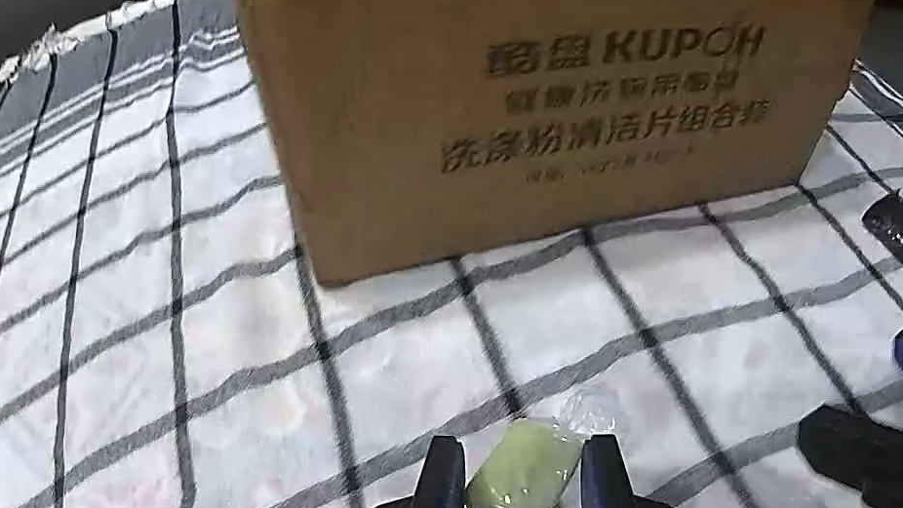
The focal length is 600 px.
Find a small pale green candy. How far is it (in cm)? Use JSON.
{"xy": [530, 464], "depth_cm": 12.0}
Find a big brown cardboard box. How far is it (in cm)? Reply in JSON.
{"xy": [509, 23], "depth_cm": 15.8}
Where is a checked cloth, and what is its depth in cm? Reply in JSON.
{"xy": [114, 398], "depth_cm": 19.0}
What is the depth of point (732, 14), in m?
0.177
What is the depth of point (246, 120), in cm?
29.9
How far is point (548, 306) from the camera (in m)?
0.224
